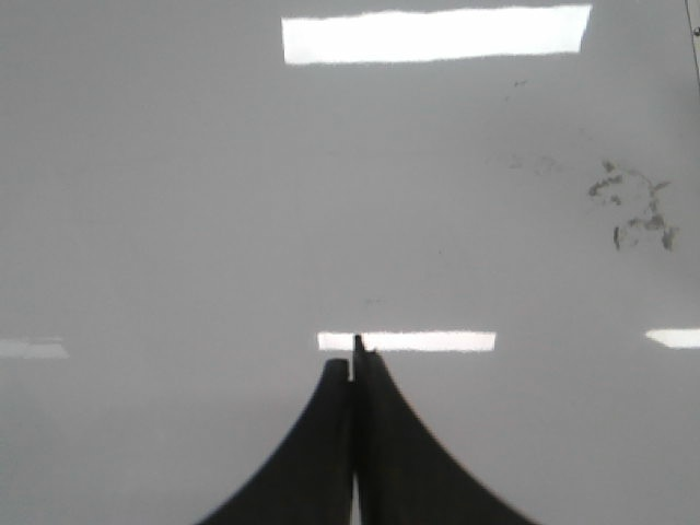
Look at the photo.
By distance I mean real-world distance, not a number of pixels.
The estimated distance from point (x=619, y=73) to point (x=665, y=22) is 5.2 cm.
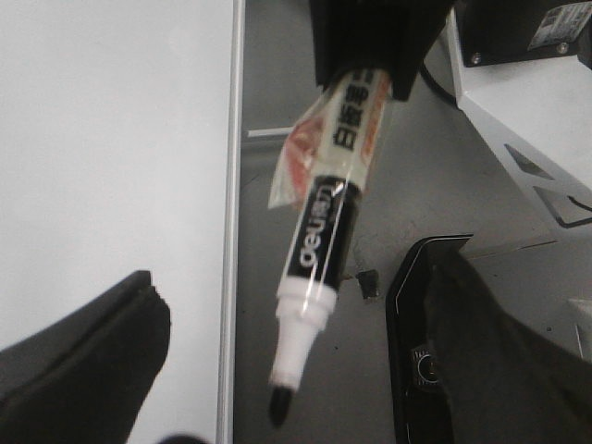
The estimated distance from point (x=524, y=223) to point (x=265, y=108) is 72.2 cm.
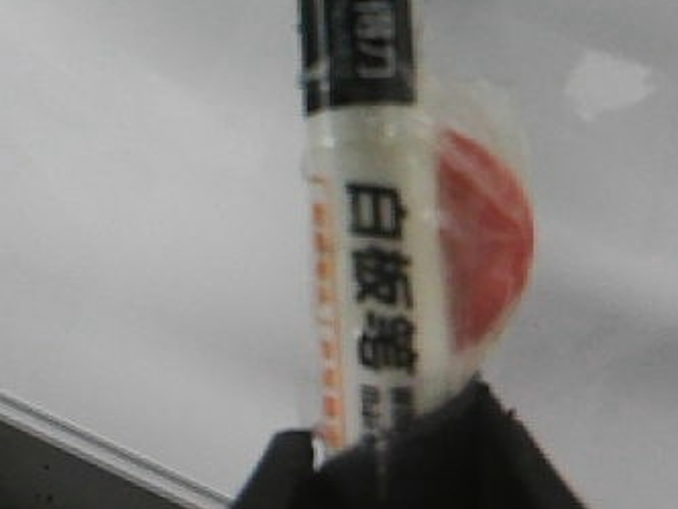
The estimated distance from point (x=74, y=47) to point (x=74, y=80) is 1.0 cm.
